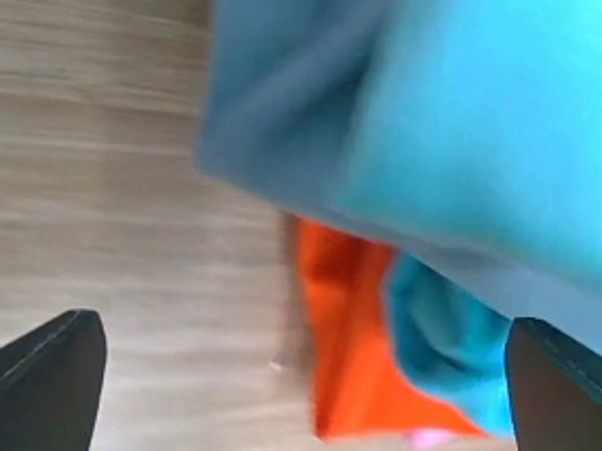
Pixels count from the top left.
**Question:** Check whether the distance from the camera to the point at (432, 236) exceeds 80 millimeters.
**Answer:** yep

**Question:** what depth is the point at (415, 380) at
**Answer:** around 19.4 centimeters

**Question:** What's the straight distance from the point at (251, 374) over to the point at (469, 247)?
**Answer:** around 11.8 centimeters

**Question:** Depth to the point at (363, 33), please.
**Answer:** around 14.6 centimeters

